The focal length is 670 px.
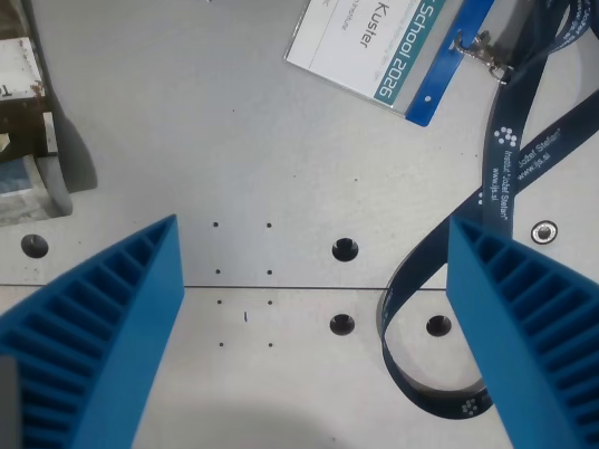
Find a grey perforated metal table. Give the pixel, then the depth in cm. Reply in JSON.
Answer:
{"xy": [281, 137], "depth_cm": 43.0}

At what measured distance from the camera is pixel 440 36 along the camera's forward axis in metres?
0.400

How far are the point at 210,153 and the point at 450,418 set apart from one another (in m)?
0.265

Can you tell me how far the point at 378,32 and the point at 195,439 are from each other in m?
0.337

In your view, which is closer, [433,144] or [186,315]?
[433,144]

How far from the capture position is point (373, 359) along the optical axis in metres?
0.499

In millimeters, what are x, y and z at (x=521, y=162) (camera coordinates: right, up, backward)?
(142, 40, -429)

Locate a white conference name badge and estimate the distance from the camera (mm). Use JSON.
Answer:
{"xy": [393, 20], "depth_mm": 398}

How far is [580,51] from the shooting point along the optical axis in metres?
0.401

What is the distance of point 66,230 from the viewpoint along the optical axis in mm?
461

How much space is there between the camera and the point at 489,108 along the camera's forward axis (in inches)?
16.48

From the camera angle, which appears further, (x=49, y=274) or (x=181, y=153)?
(x=49, y=274)

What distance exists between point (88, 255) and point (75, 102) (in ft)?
0.349

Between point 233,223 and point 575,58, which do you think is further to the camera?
point 233,223

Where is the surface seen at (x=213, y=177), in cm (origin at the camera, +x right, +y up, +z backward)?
(-5.6, 3.1, -44.2)

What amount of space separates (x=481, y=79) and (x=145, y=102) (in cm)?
20.7

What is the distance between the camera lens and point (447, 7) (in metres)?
0.394

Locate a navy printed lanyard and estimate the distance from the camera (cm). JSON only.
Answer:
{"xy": [515, 171], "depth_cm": 43.0}

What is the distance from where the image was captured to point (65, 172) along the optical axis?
44.3cm

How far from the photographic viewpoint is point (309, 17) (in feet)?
1.307
